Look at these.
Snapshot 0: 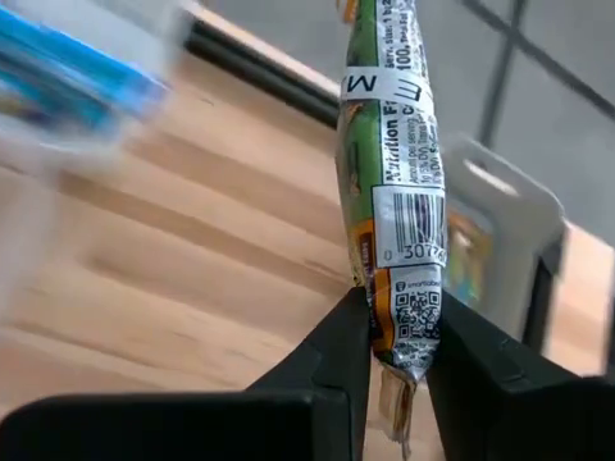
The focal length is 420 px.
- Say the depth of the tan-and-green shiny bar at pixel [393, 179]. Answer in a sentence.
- The tan-and-green shiny bar at pixel [393, 179] has a depth from the camera of 0.091 m.
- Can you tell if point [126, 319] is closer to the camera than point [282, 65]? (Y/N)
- Y
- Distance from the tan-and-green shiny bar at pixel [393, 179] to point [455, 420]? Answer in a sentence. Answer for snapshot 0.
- The estimated distance from the tan-and-green shiny bar at pixel [393, 179] to point [455, 420] is 0.050 m.
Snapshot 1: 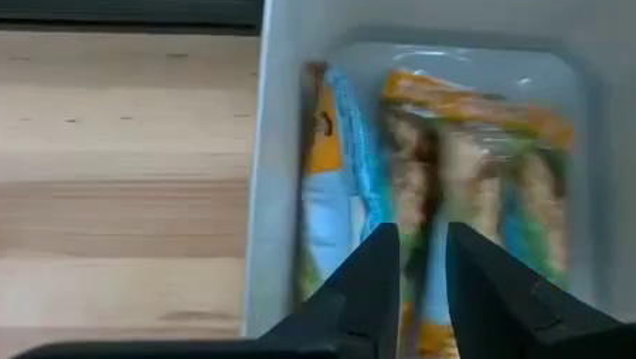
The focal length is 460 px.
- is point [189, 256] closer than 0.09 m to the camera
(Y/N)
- N
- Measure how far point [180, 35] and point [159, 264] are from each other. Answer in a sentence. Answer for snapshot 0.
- The estimated distance from point [159, 264] to point [180, 35] is 0.169 m.
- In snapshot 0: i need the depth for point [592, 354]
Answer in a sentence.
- Point [592, 354] sits 0.429 m from the camera.
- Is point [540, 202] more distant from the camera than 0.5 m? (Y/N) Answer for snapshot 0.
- N
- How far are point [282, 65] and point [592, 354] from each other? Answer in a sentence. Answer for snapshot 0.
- The direct distance between point [282, 65] and point [592, 354] works out to 0.443 m.
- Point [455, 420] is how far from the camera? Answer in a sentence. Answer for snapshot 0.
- Point [455, 420] lies at roughly 0.072 m from the camera.
